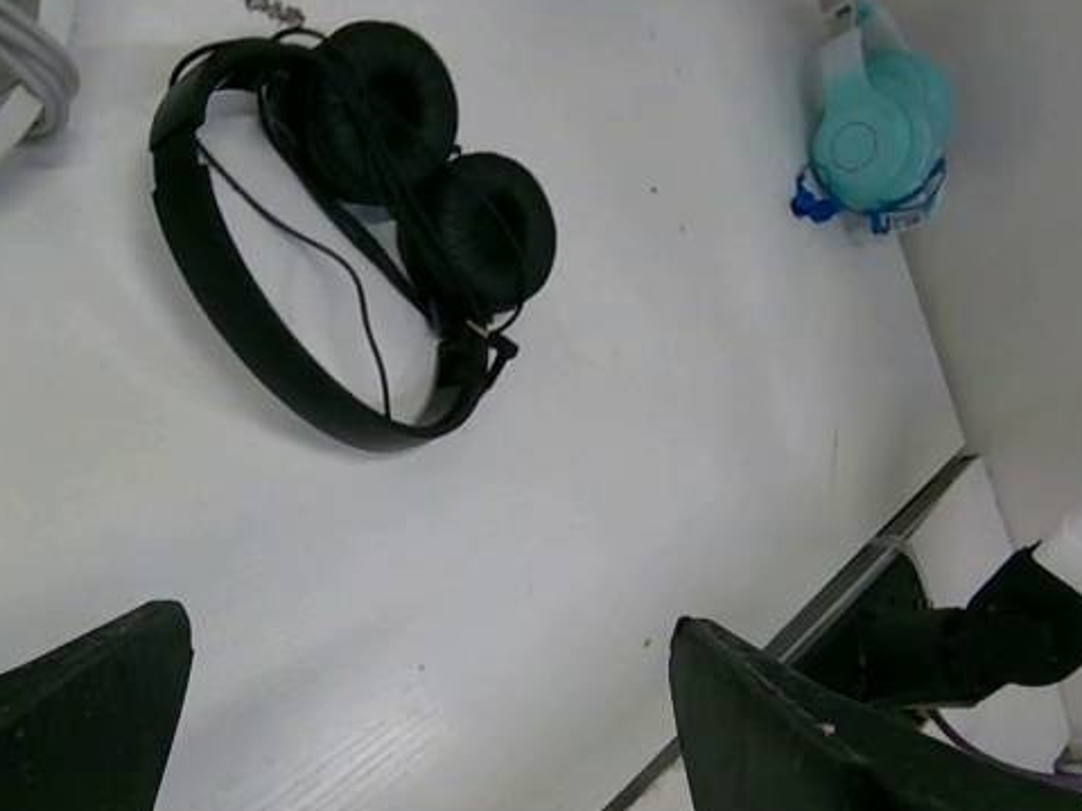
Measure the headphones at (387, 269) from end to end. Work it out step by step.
Real size ≈ 16.1 cm
Endpoints: (214, 46), (484, 393)
Size in pixels = √((484 − 214)² + (393 − 46)²) = 440 px
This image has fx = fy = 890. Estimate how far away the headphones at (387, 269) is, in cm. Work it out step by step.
Distance = focal length × real size / size in pixels = 890 × 16.1 / 440 = 32.6 cm
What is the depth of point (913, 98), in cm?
61.8
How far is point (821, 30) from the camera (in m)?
0.673
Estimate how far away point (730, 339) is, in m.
0.553
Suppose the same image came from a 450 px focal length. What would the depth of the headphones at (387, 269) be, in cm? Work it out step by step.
Distance = focal length × real size / size in pixels = 450 × 16.1 / 440 = 16.5 cm
